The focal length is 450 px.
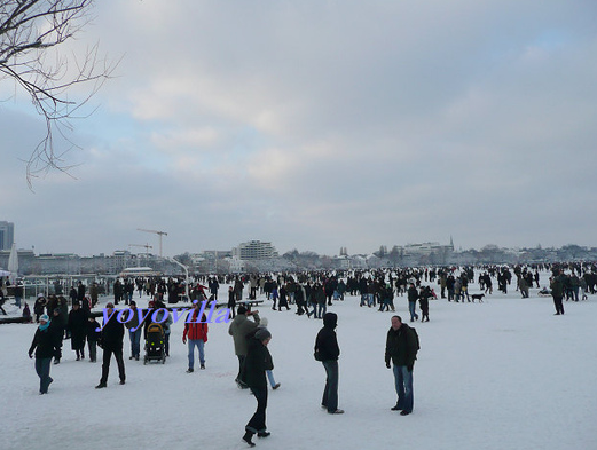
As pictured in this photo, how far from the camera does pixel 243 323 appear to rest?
27.4 feet

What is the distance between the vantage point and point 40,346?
833 centimetres

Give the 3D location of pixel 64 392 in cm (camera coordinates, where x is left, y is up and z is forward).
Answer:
(442, -316, 846)

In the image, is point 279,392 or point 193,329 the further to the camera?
point 193,329

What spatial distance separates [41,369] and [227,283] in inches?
2071

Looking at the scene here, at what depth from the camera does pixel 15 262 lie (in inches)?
1454

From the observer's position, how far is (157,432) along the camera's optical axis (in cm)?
614

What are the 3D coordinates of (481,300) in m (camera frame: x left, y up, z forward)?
(-10.50, -4.34, 26.21)

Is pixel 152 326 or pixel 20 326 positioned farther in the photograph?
pixel 20 326

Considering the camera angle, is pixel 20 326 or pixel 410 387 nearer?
pixel 410 387

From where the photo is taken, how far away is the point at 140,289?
35783 mm

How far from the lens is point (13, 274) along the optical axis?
36565 mm

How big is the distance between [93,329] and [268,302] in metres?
19.7

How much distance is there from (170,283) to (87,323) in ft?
60.5

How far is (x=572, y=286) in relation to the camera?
77.9 feet

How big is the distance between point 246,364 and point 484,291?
28.7 meters

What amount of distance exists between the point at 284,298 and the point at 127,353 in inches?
509

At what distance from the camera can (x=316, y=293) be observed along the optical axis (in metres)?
20.6

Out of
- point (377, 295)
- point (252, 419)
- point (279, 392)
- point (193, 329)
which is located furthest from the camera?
point (377, 295)

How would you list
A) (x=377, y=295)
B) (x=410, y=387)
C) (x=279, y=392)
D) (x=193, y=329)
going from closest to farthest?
(x=410, y=387) < (x=279, y=392) < (x=193, y=329) < (x=377, y=295)

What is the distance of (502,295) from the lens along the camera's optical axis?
95.4ft

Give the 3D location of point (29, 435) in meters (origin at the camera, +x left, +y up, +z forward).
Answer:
(3.66, -2.87, 6.09)

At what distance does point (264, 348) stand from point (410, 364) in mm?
2312
